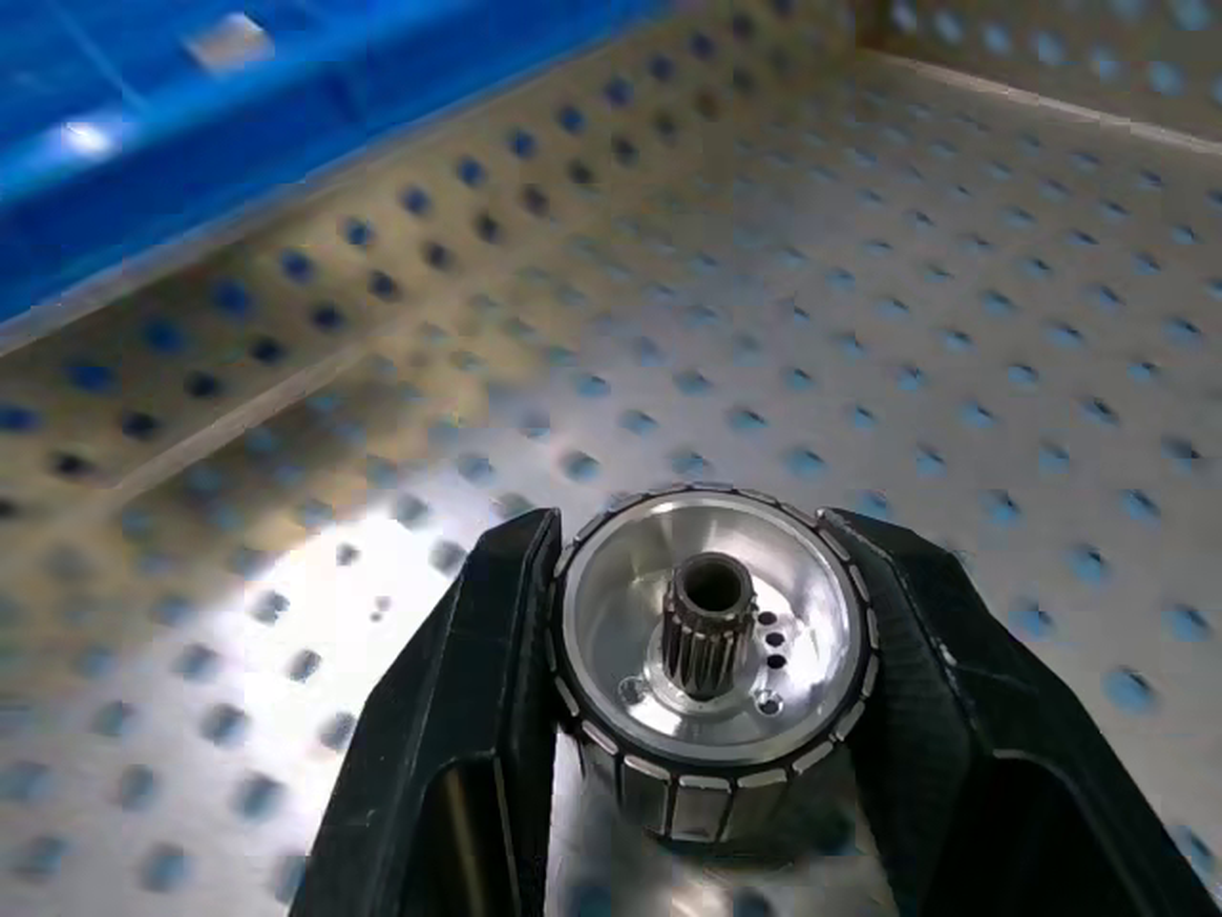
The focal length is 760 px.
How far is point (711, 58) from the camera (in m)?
0.207
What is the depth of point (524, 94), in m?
0.176
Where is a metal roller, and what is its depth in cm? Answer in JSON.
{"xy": [713, 650], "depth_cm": 7.5}
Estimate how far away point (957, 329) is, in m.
0.158
